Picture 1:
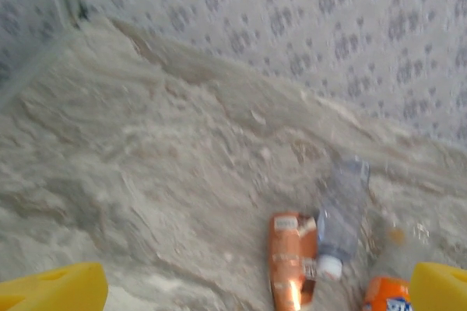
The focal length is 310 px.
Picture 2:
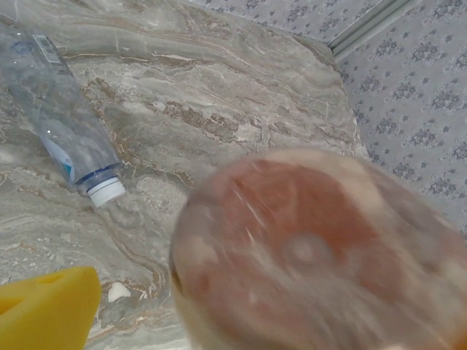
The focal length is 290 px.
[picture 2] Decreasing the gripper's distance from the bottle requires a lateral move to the left.
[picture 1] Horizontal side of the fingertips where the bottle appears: right
